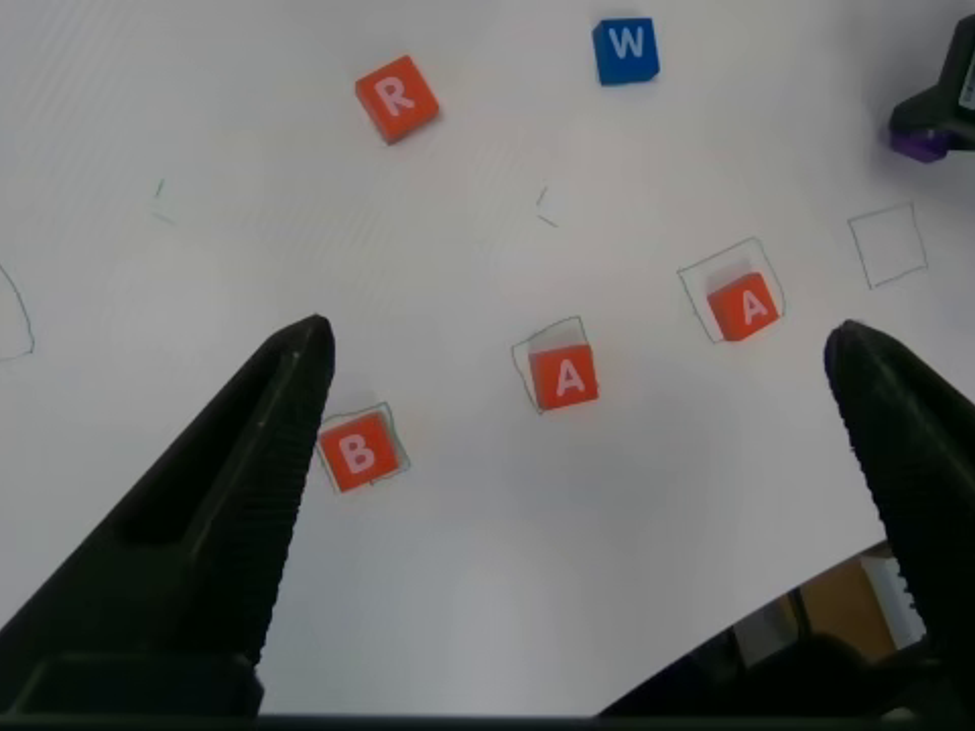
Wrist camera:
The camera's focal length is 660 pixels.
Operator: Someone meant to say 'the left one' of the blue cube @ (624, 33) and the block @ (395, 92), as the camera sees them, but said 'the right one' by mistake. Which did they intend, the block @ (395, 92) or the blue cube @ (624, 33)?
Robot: the block
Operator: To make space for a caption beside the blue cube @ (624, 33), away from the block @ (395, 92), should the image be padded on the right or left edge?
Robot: right
